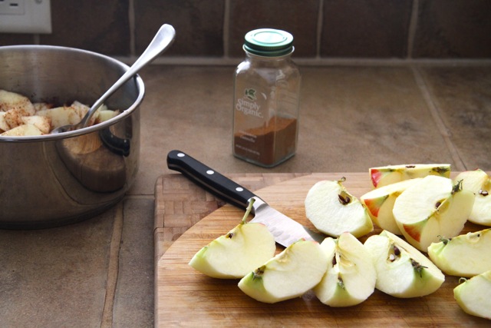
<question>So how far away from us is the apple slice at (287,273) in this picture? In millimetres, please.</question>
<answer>roughly 809 mm</answer>
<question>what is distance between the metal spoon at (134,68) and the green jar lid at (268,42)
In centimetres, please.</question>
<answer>roughly 11.1 cm</answer>
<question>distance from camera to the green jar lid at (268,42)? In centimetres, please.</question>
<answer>roughly 96.2 cm</answer>
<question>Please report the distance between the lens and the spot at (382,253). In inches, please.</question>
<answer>roughly 32.8 in</answer>
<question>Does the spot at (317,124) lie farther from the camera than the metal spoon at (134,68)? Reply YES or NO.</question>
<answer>YES</answer>
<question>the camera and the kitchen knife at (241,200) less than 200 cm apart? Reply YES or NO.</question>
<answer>YES</answer>
